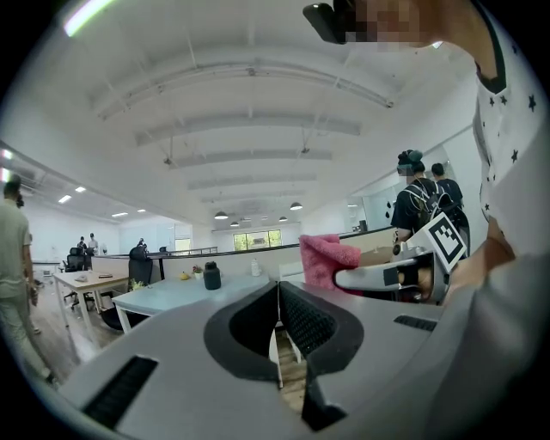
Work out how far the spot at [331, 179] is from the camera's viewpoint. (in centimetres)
467.4
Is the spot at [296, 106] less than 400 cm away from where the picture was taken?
yes
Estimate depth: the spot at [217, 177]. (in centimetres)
466.4
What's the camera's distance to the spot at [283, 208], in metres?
7.004
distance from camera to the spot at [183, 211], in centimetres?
445.6
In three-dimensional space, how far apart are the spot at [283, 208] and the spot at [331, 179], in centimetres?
306.4
